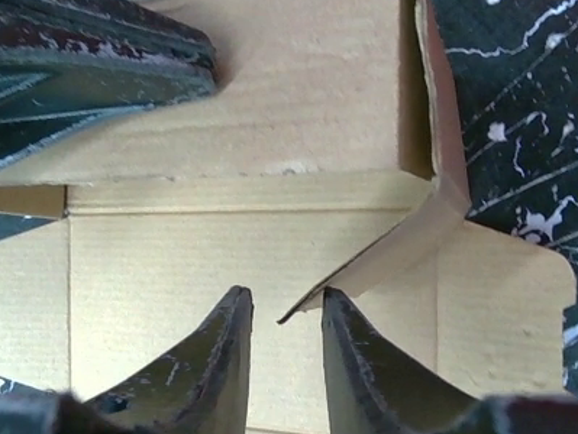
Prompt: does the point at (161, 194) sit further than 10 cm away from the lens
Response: yes

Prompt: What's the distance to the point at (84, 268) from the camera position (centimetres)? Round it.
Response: 26

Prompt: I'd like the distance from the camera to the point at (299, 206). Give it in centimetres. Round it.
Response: 23

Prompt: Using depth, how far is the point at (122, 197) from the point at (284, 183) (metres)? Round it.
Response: 0.08

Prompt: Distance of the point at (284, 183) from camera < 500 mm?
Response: yes

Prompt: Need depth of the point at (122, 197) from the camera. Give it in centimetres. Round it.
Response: 26

